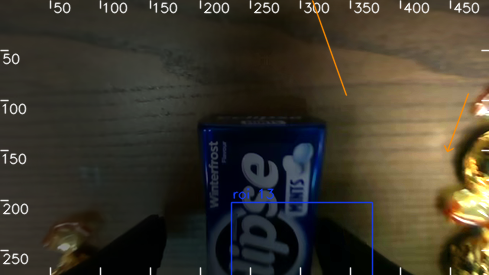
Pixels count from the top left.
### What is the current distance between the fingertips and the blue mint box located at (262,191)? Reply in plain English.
From the fingertips, the distance to the blue mint box located at (262,191) comes to 28 millimeters.

